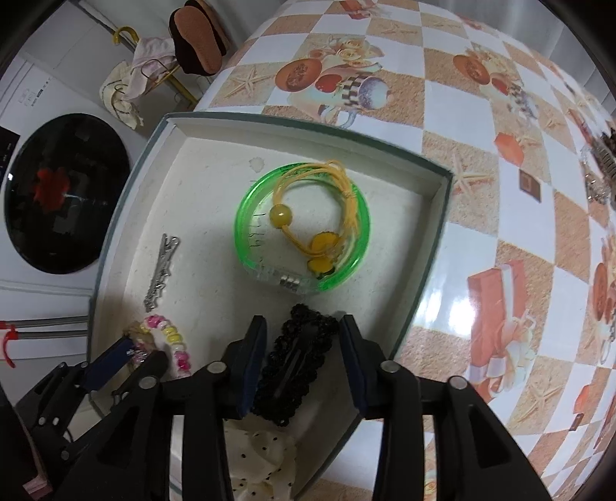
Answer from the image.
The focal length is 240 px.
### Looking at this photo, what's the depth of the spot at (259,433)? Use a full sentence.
The camera's distance to the spot at (259,433) comes out to 11.4cm.

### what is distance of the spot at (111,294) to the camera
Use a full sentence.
The z-distance from the camera to the spot at (111,294) is 16.1cm.

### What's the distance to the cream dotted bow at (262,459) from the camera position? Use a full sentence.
The camera is separated from the cream dotted bow at (262,459) by 9.3cm.

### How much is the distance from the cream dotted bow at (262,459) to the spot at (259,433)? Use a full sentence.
The 3D distance between the cream dotted bow at (262,459) and the spot at (259,433) comes to 2.1cm.

